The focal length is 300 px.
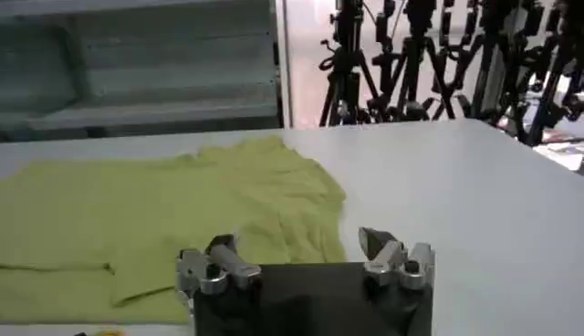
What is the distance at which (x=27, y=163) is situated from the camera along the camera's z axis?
52.4 centimetres

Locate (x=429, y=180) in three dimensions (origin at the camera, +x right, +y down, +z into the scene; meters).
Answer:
(0.173, 0.008, 0.390)

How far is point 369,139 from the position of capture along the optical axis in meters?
0.53

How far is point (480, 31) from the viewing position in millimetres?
1209

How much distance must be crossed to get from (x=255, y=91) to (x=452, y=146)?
894mm

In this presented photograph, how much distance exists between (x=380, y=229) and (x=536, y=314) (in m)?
0.13

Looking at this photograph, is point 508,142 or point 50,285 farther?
point 508,142

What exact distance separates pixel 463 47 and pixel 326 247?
127.6 cm

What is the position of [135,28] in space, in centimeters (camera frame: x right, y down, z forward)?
(-68.5, -61.9, 128.0)

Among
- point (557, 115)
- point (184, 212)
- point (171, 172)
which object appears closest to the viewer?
point (184, 212)

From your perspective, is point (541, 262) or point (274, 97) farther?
point (274, 97)

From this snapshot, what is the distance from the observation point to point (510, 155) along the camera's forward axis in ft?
1.46

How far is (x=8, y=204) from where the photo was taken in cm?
39.6

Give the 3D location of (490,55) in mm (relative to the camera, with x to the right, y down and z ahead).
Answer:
(720, -438, 1105)

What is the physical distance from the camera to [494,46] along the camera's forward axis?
1.09 m

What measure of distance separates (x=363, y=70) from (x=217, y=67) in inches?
25.22

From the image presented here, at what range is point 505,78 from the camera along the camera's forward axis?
1.05 metres

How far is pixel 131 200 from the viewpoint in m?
0.39

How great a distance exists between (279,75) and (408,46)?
533 mm

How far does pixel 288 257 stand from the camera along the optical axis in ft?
0.91

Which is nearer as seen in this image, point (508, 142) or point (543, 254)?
point (543, 254)

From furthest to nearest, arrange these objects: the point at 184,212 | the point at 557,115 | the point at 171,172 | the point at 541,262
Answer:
the point at 557,115, the point at 171,172, the point at 184,212, the point at 541,262

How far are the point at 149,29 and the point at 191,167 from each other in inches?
43.95
